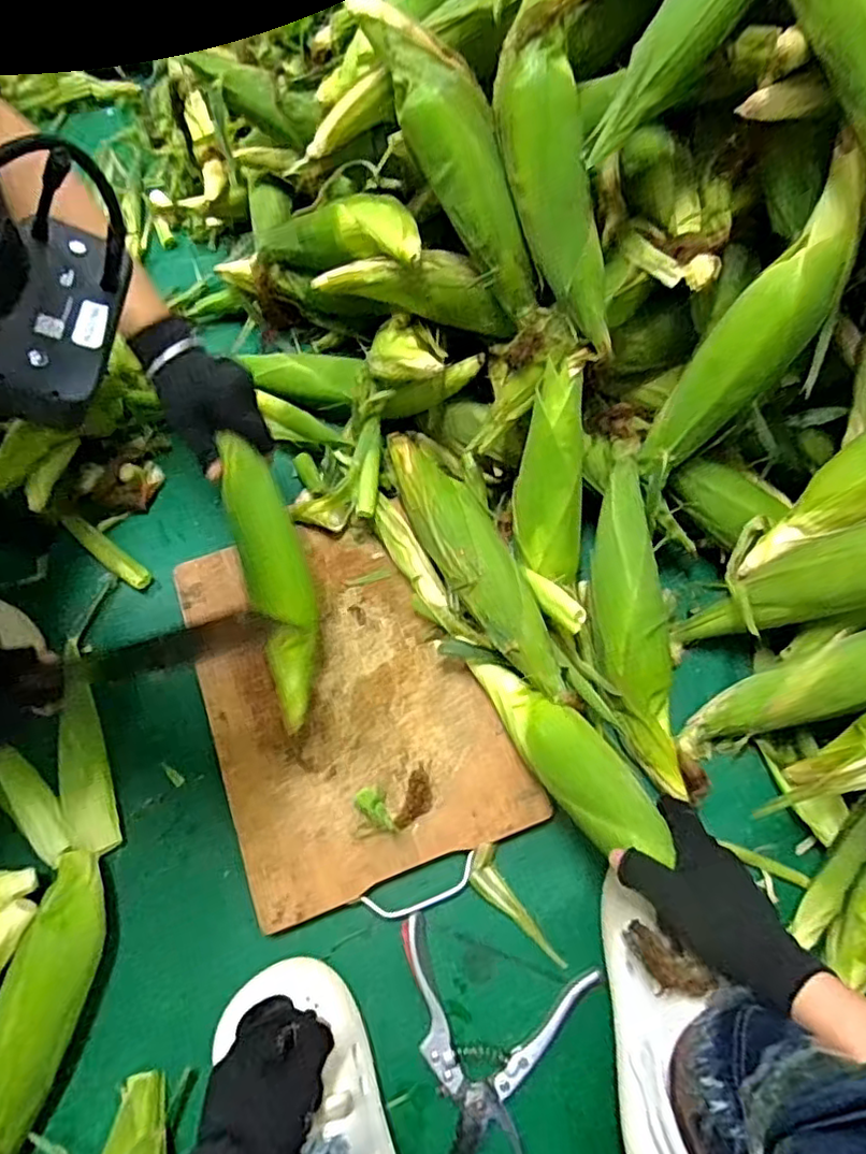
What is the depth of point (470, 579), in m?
0.64
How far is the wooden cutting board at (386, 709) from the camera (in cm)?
65.6
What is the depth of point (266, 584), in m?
0.60
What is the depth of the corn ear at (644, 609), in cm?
63.8
